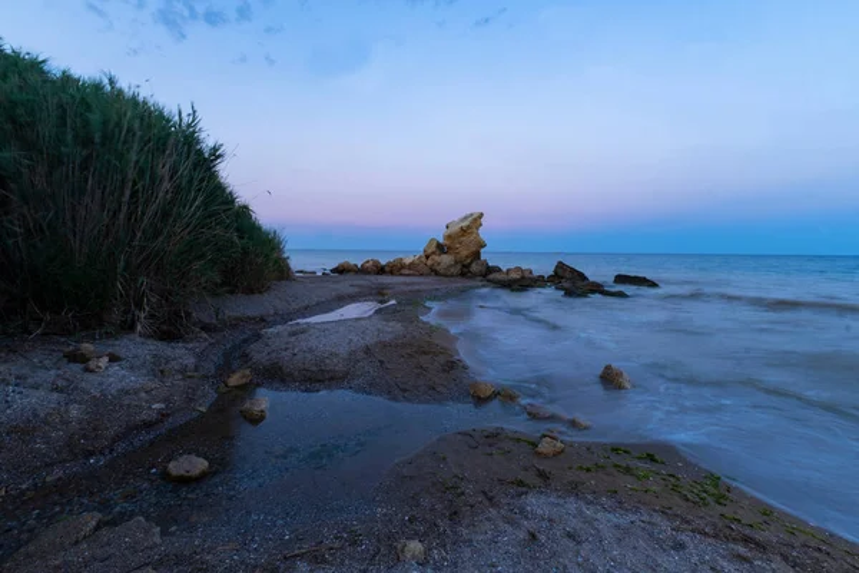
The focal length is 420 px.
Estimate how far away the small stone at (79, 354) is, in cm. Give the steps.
Endpoints: (65, 358), (95, 348)
Actual size ≈ 35.8 cm
Size in the image = sqrt((95 - 65)^2 + (358 - 348)^2) = 32 px
Depth = focal length * actual size / size in the image = 420 * 35.8 / 32 = 469.9 cm
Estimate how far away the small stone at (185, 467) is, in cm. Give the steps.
Endpoints: (166, 467), (210, 467)
Actual size ≈ 34.3 cm
Size in the image = 210 - 166 = 44 px
Depth = focal length * actual size / size in the image = 420 * 34.3 / 44 = 327.4 cm
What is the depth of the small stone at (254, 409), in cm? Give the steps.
Endpoints: (239, 410), (267, 410)
Actual size ≈ 30.5 cm
Size in the image = 267 - 239 = 28 px
Depth = focal length * actual size / size in the image = 420 * 30.5 / 28 = 457.5 cm
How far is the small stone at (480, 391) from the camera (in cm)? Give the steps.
Endpoints: (468, 390), (496, 390)
Actual size ≈ 35.9 cm
Size in the image = 496 - 468 = 28 px
Depth = focal length * actual size / size in the image = 420 * 35.9 / 28 = 538.5 cm
